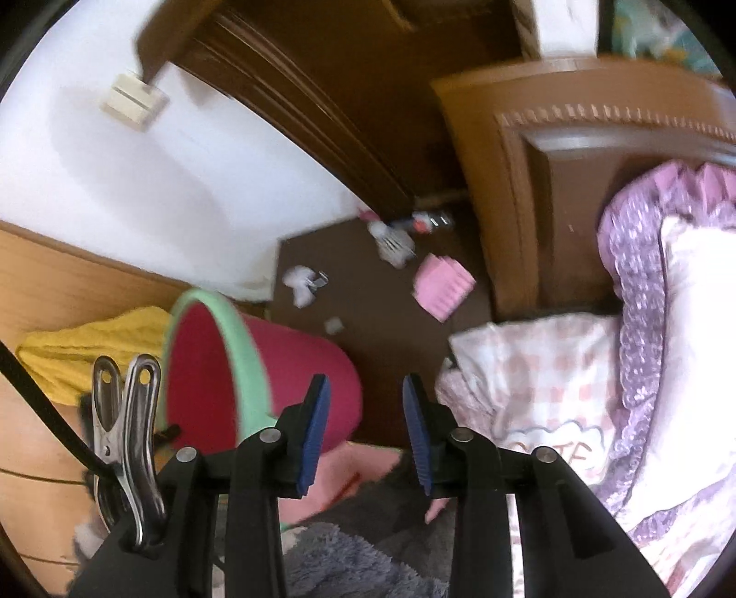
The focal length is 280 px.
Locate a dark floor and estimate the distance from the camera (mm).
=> [368, 313], 476 millimeters
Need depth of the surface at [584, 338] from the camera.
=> The depth is 256 millimeters.
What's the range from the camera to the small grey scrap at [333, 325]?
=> The depth is 509 millimeters.
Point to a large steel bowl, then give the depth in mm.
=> I can't tell, because I don't see any large steel bowl.
